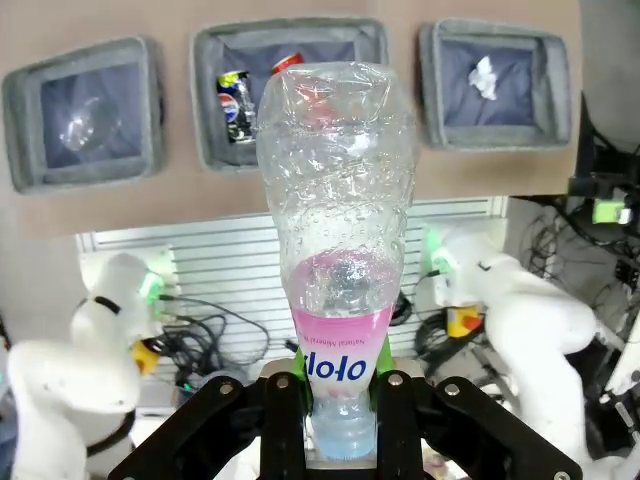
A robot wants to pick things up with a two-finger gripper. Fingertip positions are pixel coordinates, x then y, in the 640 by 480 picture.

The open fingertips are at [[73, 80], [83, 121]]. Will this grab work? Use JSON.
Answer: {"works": false, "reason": "finger_hits_object"}

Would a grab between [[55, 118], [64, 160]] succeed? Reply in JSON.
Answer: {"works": false, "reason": "misses"}

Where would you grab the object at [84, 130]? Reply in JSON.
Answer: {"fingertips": [[81, 108], [90, 151]]}

